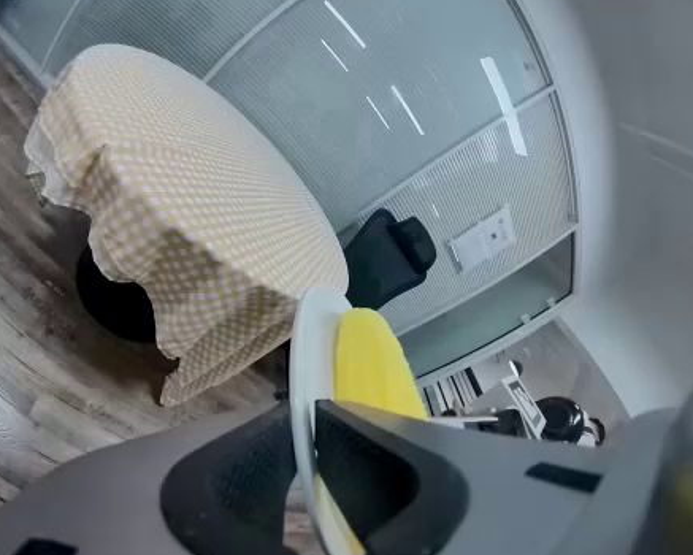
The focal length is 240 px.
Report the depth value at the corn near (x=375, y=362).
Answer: Roughly 0.139 m.
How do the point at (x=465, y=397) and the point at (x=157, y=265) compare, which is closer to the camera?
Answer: The point at (x=157, y=265), by the look of it.
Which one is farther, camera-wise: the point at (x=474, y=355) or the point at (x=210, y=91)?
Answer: I'd go with the point at (x=474, y=355).
